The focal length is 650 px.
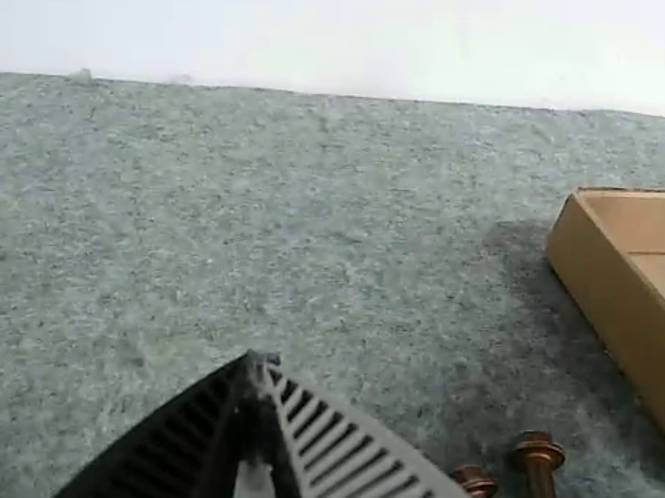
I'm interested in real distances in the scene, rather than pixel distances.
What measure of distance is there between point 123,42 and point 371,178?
0.183 metres

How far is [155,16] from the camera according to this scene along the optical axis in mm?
414

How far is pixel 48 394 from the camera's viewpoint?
234mm

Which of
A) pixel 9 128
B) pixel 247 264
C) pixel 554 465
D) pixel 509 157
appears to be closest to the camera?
pixel 554 465

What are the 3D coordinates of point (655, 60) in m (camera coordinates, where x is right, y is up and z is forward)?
(0.244, 0.143, 0.520)

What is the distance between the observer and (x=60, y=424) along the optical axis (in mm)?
226

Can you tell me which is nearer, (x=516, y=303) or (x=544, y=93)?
(x=516, y=303)

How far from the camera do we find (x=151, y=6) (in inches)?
16.15

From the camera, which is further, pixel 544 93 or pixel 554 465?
pixel 544 93

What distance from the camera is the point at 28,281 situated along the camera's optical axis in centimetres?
27.6

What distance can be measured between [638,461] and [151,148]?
0.289 meters

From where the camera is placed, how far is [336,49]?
0.456m

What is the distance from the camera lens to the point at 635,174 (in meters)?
0.460

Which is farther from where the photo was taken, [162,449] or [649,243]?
[649,243]

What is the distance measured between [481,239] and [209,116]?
0.610ft

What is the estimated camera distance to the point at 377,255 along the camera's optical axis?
336 millimetres

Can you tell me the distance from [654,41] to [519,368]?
1.106 feet

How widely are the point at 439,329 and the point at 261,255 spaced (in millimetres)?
92

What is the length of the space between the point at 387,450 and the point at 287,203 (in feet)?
0.883

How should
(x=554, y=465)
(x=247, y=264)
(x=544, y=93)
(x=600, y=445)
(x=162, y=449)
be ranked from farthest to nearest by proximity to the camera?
(x=544, y=93), (x=247, y=264), (x=600, y=445), (x=554, y=465), (x=162, y=449)

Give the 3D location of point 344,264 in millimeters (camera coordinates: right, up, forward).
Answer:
(6, -8, 326)

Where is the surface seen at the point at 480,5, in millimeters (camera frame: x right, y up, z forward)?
(99, 165, 459)

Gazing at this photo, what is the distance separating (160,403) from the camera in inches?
9.49
